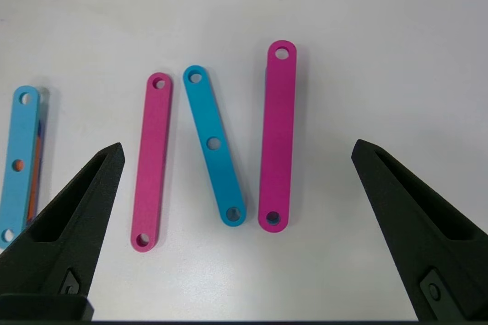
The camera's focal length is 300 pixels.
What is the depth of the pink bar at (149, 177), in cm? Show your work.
Real size ≈ 12.8 cm
Endpoints: (142, 252), (160, 72)
Size in pixels = sqrt((160 - 142)^2 + (252 - 72)^2) = 181 px
Depth = focal length * real size / size in pixels = 300 * 12.8 / 181 = 21.2 cm
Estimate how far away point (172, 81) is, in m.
0.222
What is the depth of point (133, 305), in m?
0.207
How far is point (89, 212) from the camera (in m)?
0.091
